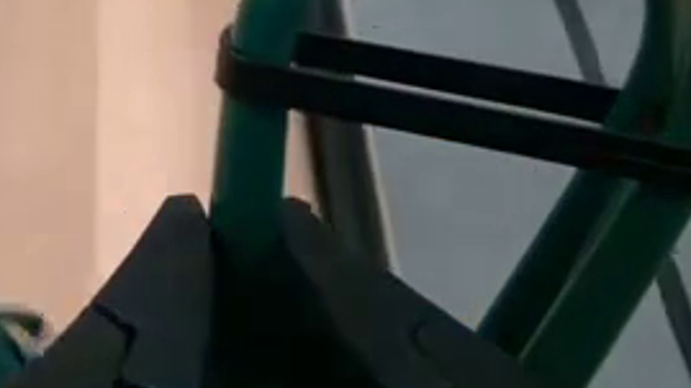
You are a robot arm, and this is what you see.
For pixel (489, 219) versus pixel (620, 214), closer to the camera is pixel (620, 214).
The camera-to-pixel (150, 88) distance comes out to 35.9 cm.
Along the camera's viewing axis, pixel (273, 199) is 9.6 cm out.
